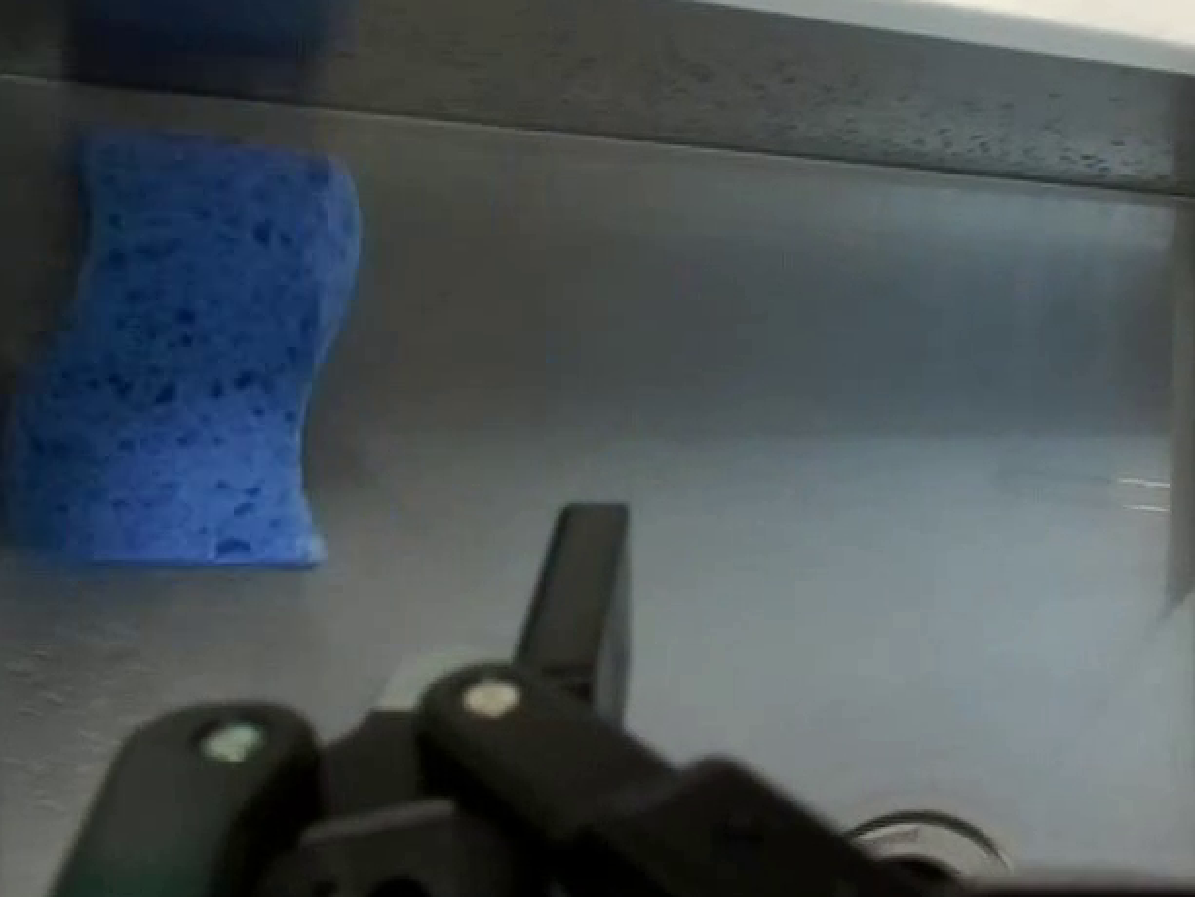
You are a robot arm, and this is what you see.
Input: Okay, and how long is the blue sponge at pixel (186, 361)?
Output: 11.3 centimeters
Input: please estimate depth for the steel sink at pixel (733, 295)
Output: 47.2 centimeters
